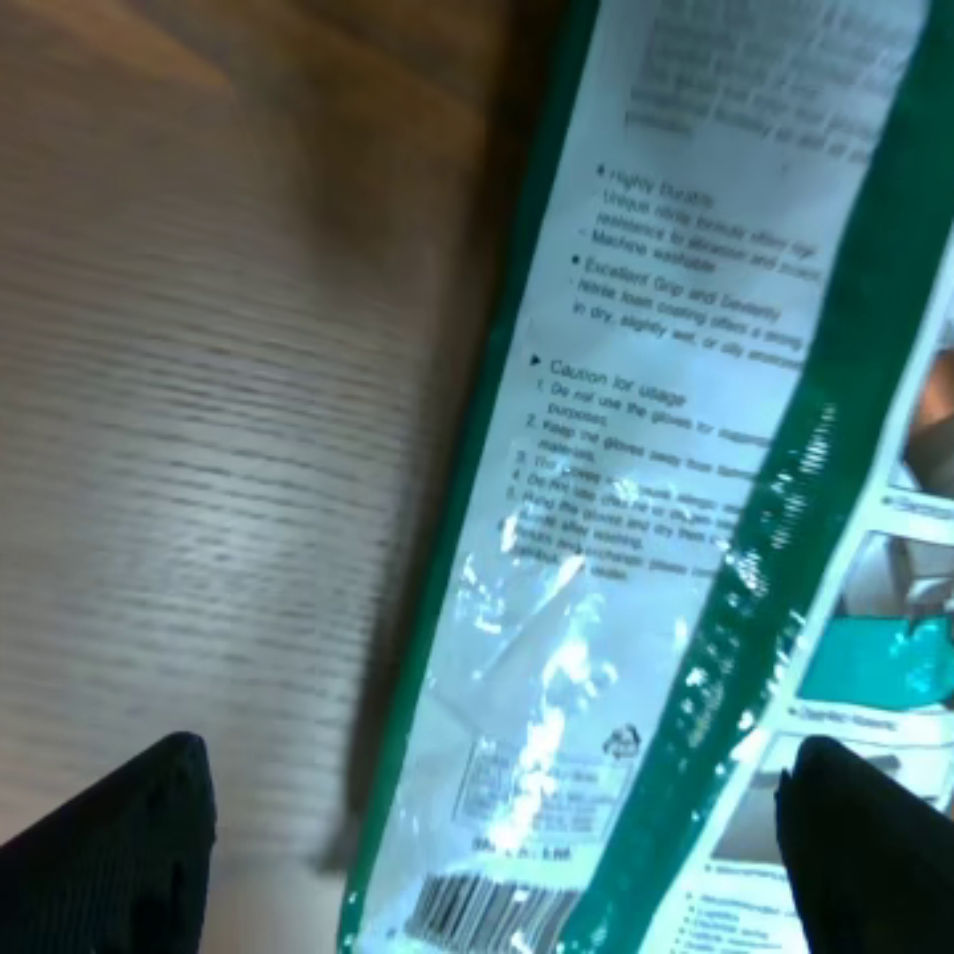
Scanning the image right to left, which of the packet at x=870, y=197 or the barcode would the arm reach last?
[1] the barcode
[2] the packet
[1]
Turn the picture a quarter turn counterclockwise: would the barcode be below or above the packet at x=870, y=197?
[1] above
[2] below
[2]
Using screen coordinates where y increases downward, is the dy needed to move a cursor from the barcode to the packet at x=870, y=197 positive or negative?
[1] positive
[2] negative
[2]
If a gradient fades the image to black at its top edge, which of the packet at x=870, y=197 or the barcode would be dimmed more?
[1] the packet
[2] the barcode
[1]
